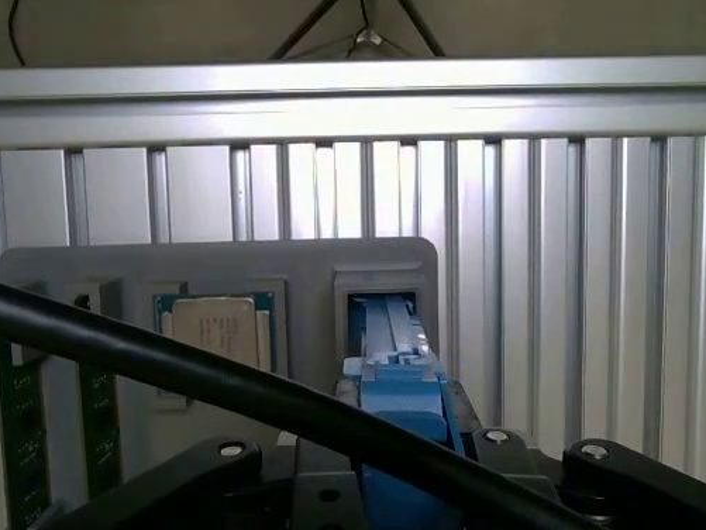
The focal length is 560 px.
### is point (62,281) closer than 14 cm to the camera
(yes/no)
No.

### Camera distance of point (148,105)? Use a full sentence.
Seen from the camera, point (148,105) lies at a depth of 26.0 cm.

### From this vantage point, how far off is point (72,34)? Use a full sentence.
In this image, the depth of point (72,34) is roughly 106.3 cm.

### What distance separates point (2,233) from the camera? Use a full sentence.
The distance from the camera to point (2,233) is 26.4 cm.

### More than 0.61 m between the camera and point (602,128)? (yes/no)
No.

